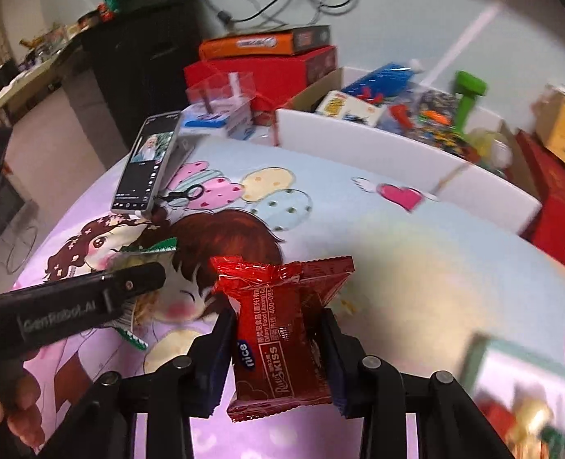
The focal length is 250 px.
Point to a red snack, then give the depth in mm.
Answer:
(281, 328), 98 mm

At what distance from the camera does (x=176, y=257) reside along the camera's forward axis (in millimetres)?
237

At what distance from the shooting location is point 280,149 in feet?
1.134

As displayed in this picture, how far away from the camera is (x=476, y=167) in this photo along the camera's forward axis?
0.244 metres

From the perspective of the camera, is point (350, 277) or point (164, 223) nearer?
point (350, 277)

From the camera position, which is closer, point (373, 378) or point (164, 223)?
point (373, 378)

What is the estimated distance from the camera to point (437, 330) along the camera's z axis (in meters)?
0.171

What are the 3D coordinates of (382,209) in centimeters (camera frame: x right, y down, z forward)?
(10.8, -2.3, 25.7)

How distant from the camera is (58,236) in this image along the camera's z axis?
275 mm

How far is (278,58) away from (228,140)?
20.6 cm

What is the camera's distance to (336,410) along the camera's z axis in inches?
5.66

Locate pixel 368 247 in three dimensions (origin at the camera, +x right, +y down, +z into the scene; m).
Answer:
(0.081, 0.016, 0.228)

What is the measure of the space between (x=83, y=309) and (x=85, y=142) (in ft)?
2.724

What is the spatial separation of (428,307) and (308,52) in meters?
0.505

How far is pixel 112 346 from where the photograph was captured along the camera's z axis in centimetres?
18.0

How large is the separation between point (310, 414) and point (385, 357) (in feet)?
0.235

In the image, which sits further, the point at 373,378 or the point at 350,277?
the point at 350,277

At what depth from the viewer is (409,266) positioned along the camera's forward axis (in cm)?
21.1
